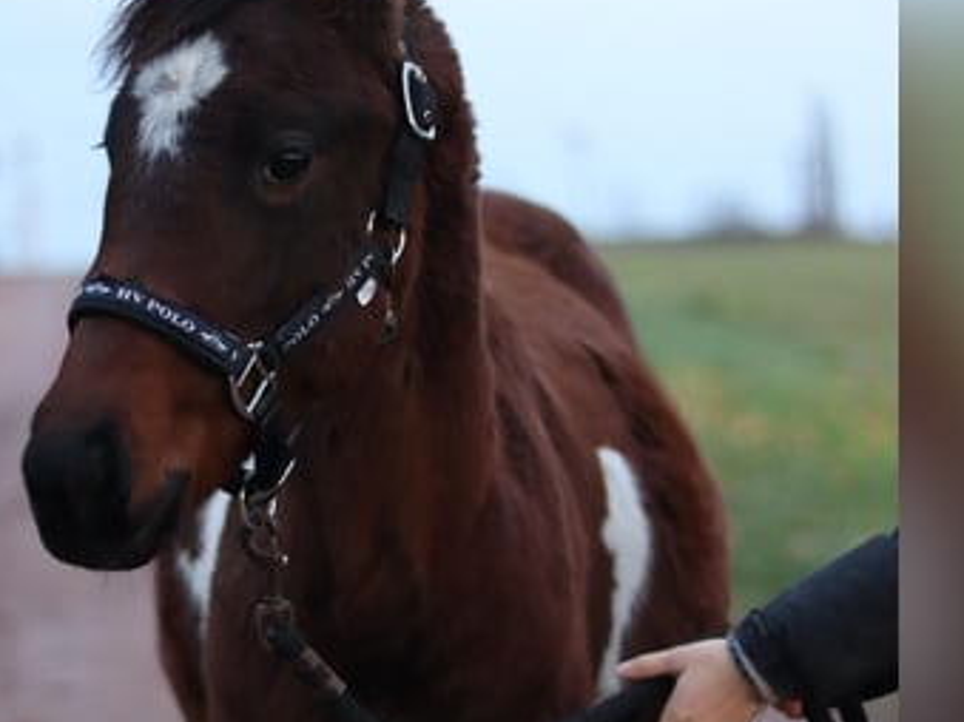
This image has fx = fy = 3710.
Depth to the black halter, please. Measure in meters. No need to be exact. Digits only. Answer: 3.2
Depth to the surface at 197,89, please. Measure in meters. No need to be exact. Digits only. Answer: 3.2
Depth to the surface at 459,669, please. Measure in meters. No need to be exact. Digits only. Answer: 3.4
